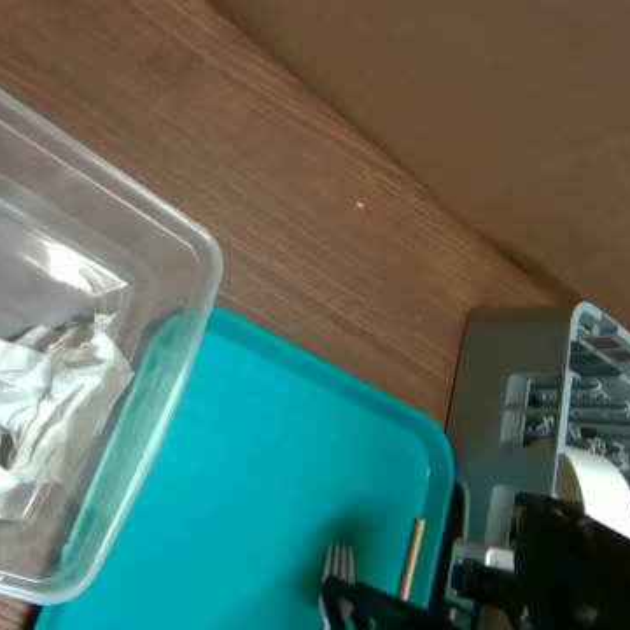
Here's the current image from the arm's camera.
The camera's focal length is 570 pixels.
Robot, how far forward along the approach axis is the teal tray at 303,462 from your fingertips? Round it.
27 centimetres
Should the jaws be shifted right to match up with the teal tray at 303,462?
Yes
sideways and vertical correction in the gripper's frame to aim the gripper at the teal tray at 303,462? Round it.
4 centimetres right; 22 centimetres down
